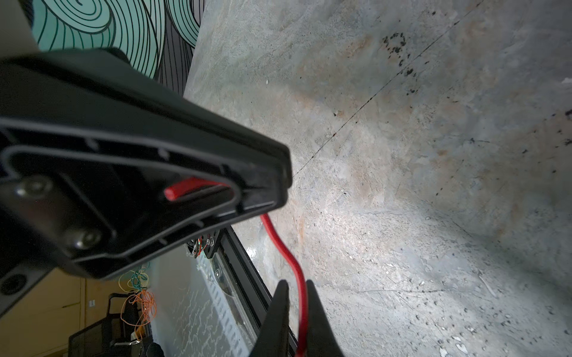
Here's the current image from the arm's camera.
**Find the depth of the point at (244, 345).
A: 0.28 meters B: 0.14 meters**
A

**Check whether the distance from the camera to the point at (81, 171) is below 0.1 meters.
A: No B: Yes**
B

**Please tell me the depth of the point at (440, 308) as seen from the camera.
A: 0.24 meters B: 0.14 meters**
B

